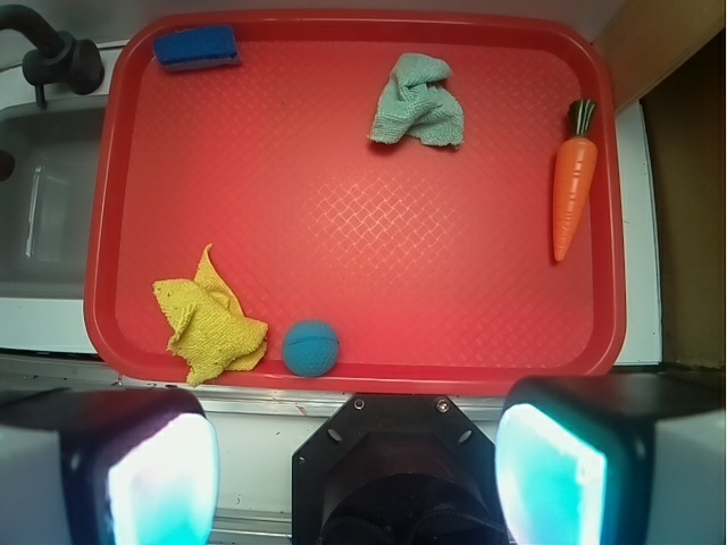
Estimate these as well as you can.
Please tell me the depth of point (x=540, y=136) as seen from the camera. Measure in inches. 11.6 inches.
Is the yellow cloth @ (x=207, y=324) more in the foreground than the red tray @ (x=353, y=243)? yes
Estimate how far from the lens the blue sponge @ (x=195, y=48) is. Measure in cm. Estimated at 29.9 centimetres.
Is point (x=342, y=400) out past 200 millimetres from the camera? yes
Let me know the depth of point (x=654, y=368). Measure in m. It's 0.277 metres away.
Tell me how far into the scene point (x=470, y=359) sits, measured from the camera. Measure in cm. About 28.1 centimetres.
